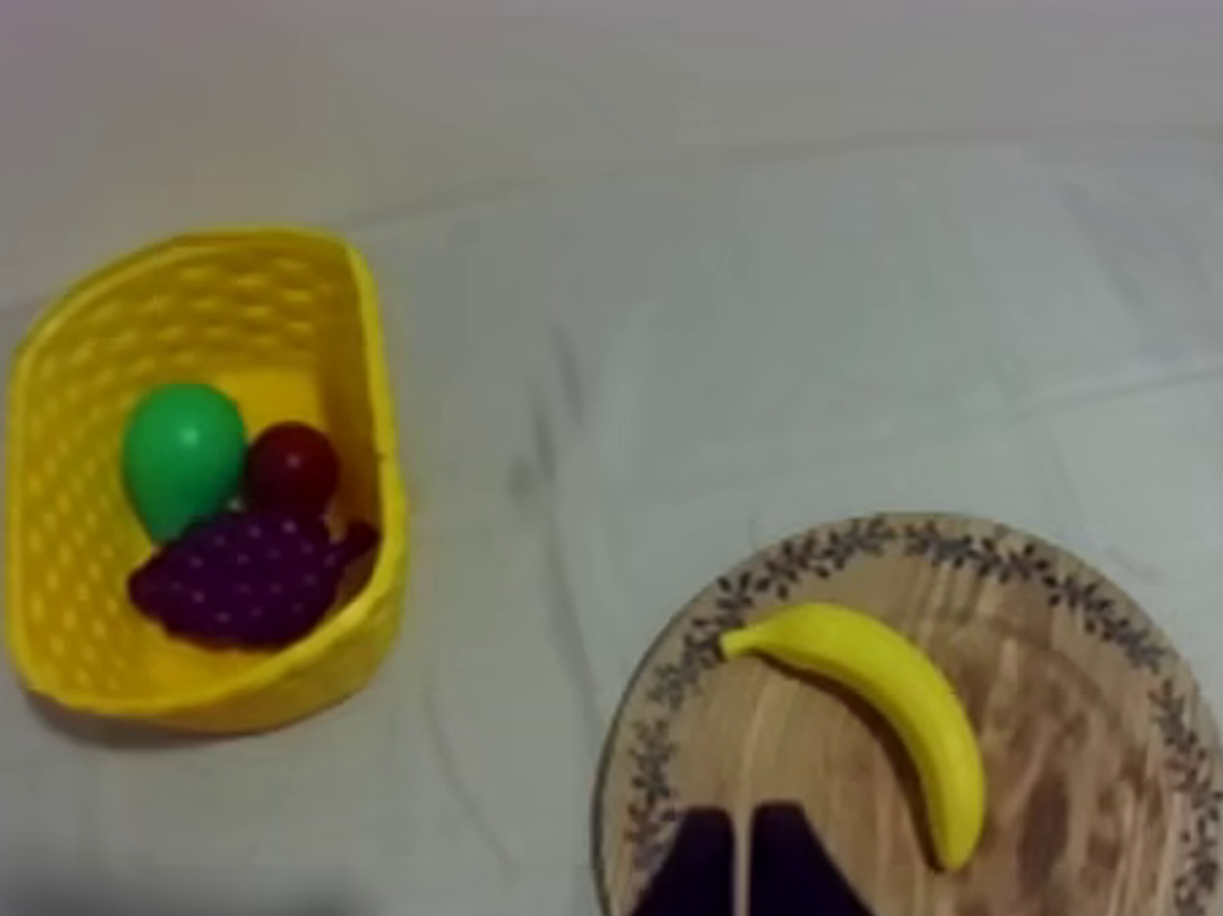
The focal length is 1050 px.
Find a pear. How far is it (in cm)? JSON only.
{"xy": [184, 455], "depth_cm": 48.0}
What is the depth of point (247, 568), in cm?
46.9
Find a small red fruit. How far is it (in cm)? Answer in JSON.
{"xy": [292, 466], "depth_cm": 50.0}
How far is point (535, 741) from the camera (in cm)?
49.9
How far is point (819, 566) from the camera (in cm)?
54.5
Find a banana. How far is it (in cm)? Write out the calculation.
Location: (913, 693)
Edges: (779, 609), (985, 812)
Apparent size = √((985 − 779)² + (812 − 609)²) = 289 px
True size ≈ 14.4 cm
Depth = focal length × true size / apparent size = 1050 × 14.4 / 289 = 52.3 cm
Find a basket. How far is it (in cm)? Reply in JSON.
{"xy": [66, 649], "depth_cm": 41.4}
